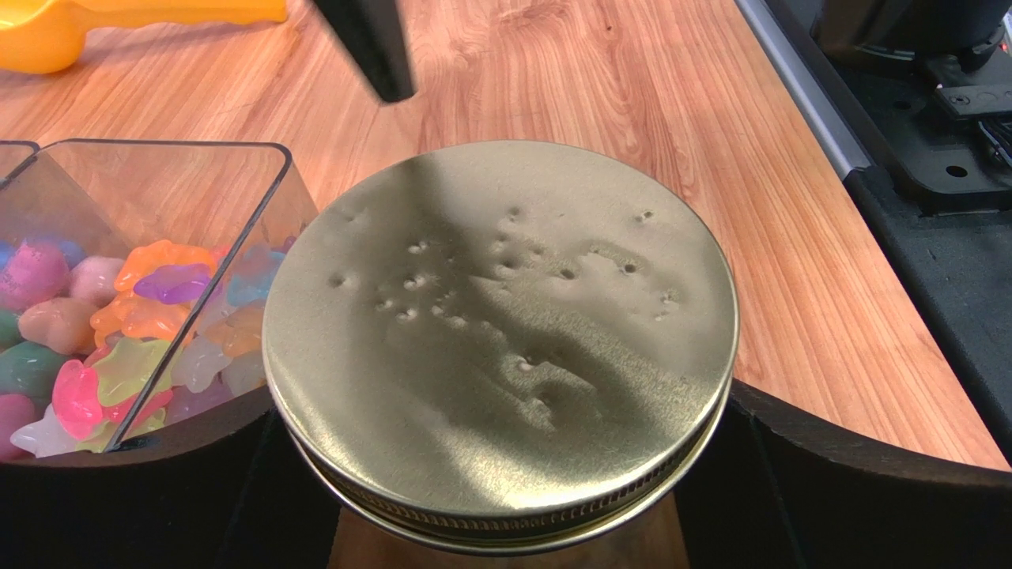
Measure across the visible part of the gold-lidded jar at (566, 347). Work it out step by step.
Actual size ≈ 7.4 cm
Edge pixels: (264, 347), (735, 347)
Apparent size = 735 − 264 = 471 px
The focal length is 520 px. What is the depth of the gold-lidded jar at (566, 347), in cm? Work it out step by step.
Distance from the camera = focal length × actual size / apparent size = 520 × 7.4 / 471 = 8.2 cm
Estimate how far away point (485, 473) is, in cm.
6.8
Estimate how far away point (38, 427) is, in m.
0.14
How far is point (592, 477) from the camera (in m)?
0.07
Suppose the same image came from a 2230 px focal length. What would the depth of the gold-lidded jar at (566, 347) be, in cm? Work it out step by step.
Distance from the camera = focal length × actual size / apparent size = 2230 × 7.4 / 471 = 35.0 cm
